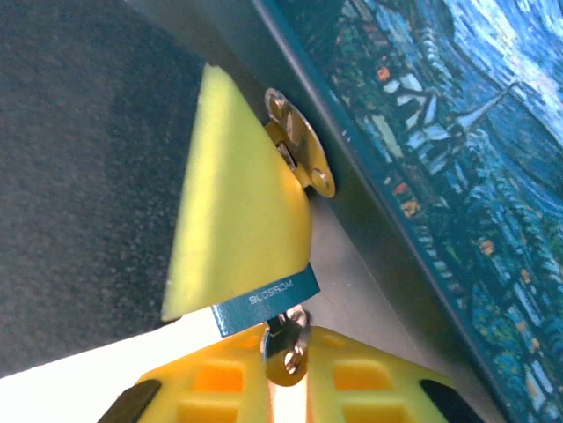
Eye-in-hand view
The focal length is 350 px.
The distance separating the padlock at (287, 354) from the fingertips is 1.7 cm.
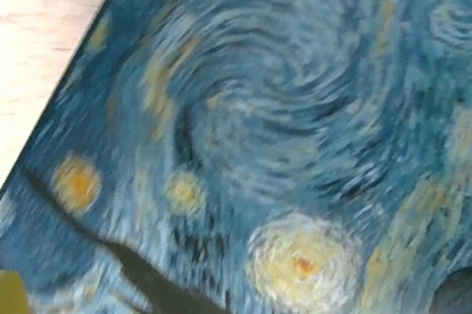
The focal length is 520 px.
The distance separating the dark blue swirl-painted box at (373, 111) from the fingertips is 3.9 cm.
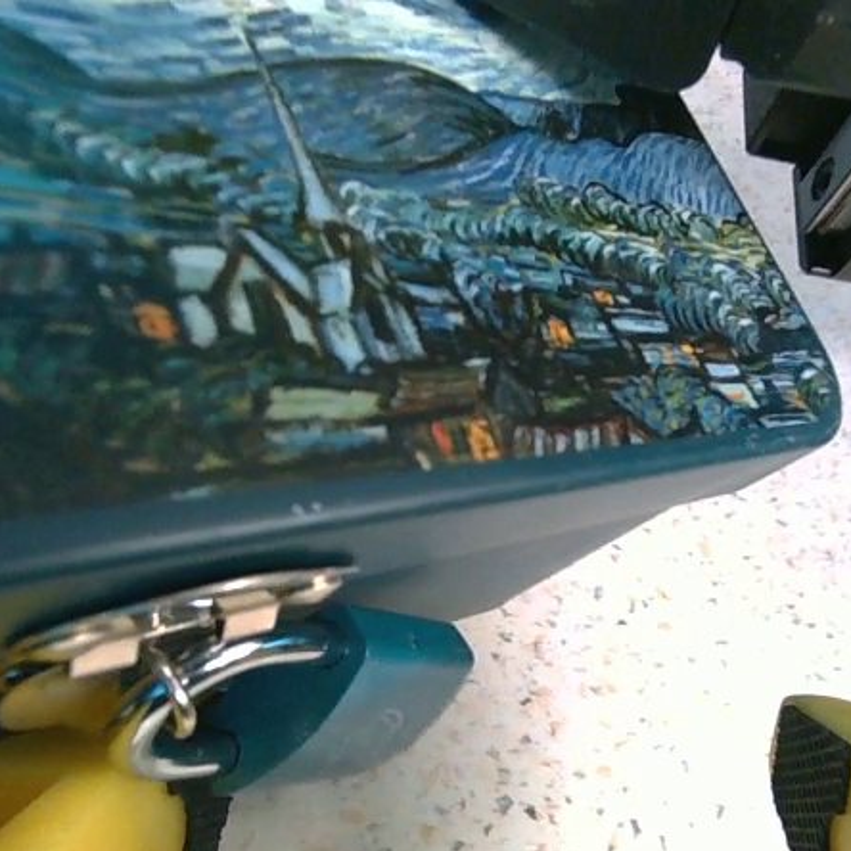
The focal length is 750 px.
The distance separating the teal padlock at (332, 698) from the fingertips is 2.7 cm.
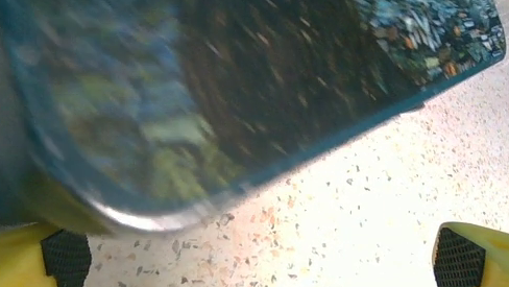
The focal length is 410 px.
The distance separating the box at (231, 0) from the fingertips is 5.7 cm.
